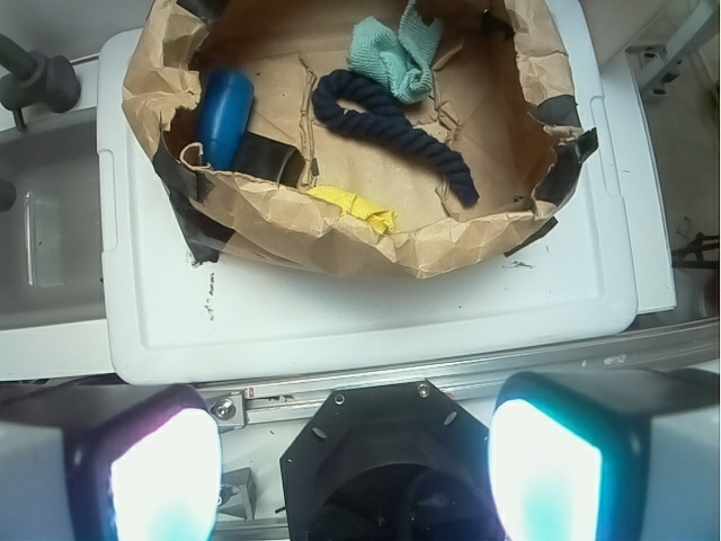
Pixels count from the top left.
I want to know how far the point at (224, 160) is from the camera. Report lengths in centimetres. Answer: Approx. 27.3 centimetres
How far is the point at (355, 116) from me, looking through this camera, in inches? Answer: Approx. 11.3 inches
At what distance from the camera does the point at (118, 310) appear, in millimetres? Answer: Approx. 297 millimetres
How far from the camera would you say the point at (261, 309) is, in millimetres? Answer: Approx. 293 millimetres
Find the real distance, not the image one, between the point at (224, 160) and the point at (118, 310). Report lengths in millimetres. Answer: Approx. 151 millimetres
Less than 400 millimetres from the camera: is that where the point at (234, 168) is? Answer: Yes
